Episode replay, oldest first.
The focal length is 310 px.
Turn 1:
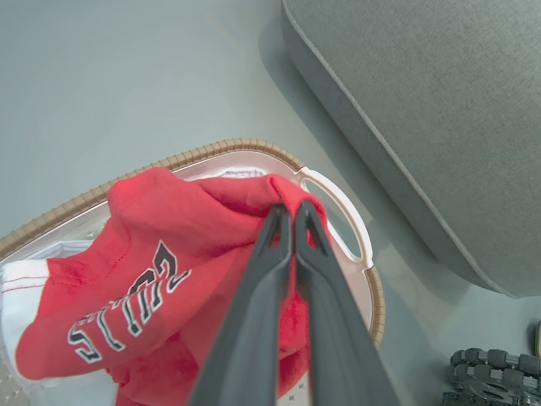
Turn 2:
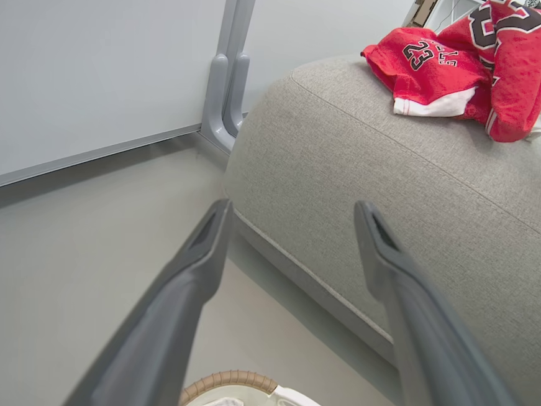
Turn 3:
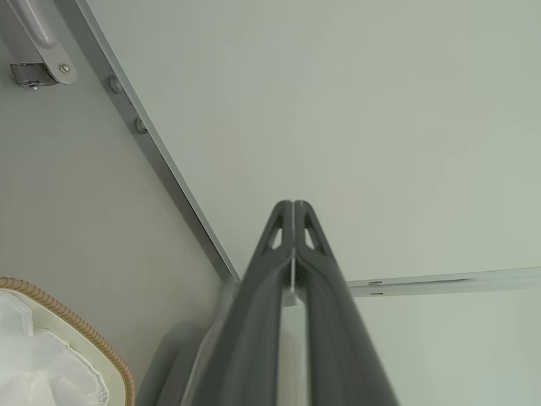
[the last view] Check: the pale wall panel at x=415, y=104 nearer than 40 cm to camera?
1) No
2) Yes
1

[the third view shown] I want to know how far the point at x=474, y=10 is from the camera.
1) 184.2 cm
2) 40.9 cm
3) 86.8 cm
2

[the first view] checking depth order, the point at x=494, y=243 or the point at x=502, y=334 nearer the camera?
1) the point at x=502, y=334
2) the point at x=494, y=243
2

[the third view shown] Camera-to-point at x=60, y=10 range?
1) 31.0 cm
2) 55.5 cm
2

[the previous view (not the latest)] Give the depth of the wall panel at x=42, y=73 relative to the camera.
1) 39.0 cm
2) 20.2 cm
1

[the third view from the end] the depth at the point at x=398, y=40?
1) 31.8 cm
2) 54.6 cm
1

